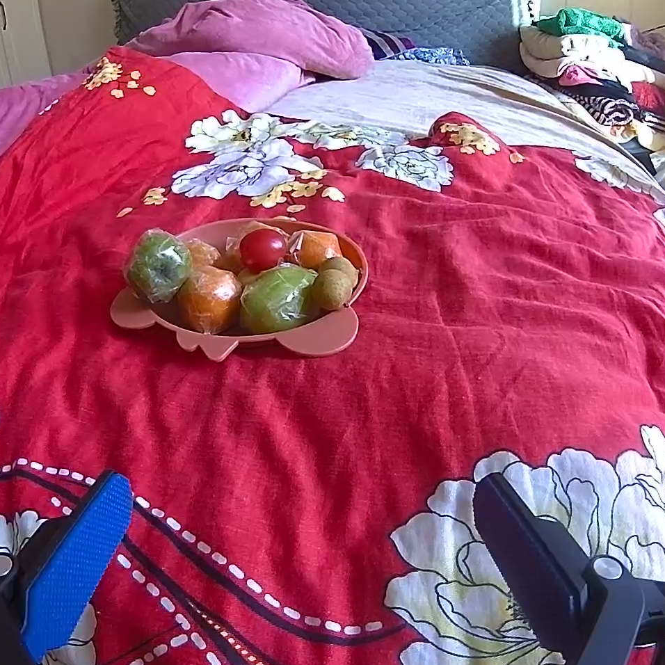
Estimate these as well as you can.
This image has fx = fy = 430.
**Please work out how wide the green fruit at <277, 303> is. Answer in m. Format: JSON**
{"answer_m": 0.040}

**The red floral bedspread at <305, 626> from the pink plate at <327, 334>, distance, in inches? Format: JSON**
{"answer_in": 5.8}

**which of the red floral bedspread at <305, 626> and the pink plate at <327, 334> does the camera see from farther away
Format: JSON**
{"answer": "pink plate"}

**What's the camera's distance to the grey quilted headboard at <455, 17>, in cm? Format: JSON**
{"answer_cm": 135.9}

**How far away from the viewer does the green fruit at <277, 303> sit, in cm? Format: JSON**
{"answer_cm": 23.6}

